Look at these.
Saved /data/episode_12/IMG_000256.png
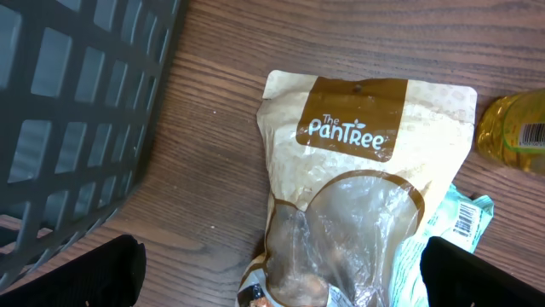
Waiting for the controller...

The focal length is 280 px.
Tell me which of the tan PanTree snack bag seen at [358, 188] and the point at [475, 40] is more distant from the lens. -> The point at [475, 40], it's more distant.
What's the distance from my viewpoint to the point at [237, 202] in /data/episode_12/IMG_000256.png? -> About 25.5 cm from the camera.
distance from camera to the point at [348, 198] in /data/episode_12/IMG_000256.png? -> That's 19.4 cm.
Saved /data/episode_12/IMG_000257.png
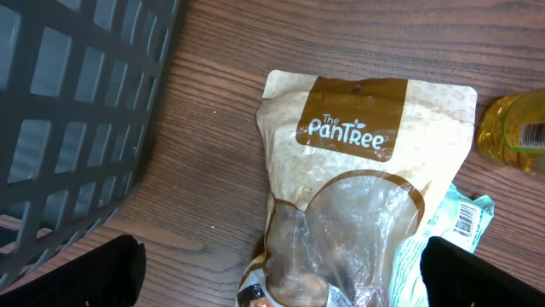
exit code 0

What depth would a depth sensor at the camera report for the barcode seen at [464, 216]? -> 21.5 cm.
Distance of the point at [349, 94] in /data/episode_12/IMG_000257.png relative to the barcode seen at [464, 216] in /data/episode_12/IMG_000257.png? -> Straight line: 13.2 cm.
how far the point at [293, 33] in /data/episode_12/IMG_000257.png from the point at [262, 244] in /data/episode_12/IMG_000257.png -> Looks like 19.1 cm.
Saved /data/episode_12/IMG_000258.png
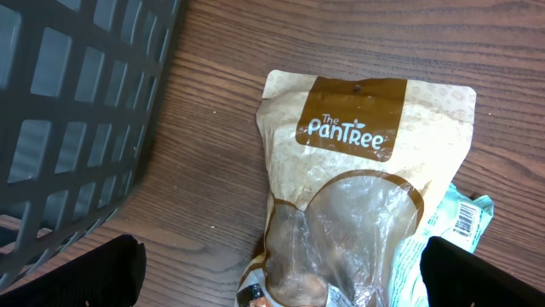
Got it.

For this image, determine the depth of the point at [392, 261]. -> It's 18.8 cm away.
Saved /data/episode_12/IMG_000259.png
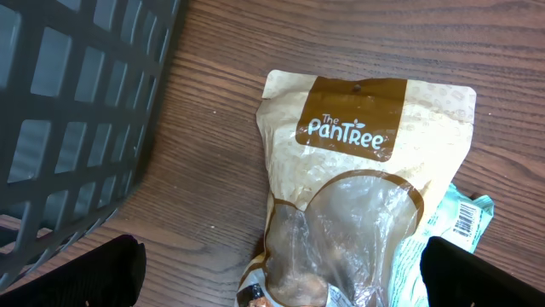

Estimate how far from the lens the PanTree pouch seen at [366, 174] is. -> Estimated at 19.4 cm.
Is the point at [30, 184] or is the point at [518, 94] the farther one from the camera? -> The point at [518, 94] is more distant.
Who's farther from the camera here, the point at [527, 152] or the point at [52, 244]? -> The more distant is the point at [527, 152].
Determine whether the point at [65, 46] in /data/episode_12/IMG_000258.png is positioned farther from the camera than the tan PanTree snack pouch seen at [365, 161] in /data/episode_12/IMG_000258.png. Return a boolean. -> False
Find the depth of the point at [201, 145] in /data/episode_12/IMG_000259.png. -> About 25.4 cm.
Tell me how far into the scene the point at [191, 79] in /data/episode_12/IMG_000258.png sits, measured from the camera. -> The point at [191, 79] in /data/episode_12/IMG_000258.png sits about 25.1 cm away.
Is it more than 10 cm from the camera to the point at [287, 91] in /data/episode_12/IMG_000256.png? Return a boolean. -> True
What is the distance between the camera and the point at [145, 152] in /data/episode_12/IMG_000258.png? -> The camera is 23.8 cm from the point at [145, 152] in /data/episode_12/IMG_000258.png.
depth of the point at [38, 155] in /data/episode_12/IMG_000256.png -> The point at [38, 155] in /data/episode_12/IMG_000256.png sits about 11.6 cm away.
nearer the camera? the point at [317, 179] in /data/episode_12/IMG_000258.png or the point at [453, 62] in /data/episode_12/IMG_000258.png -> the point at [317, 179] in /data/episode_12/IMG_000258.png
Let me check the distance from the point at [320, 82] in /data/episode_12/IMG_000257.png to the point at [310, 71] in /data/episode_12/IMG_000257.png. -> Around 2.0 cm.
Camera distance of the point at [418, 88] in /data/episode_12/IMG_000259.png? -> Approximately 19.7 cm.
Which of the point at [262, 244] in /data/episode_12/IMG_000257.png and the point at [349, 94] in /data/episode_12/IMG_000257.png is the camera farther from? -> The point at [262, 244] in /data/episode_12/IMG_000257.png, by depth.
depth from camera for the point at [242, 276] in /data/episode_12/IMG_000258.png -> Depth: 25.9 cm.
